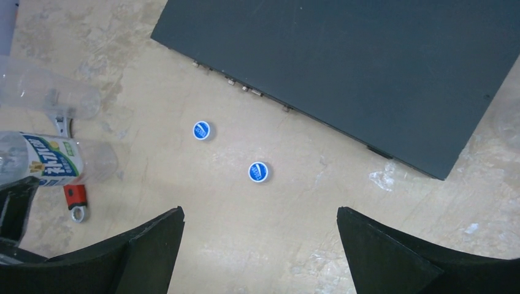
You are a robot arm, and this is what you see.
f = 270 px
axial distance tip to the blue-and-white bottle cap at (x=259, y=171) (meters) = 0.173
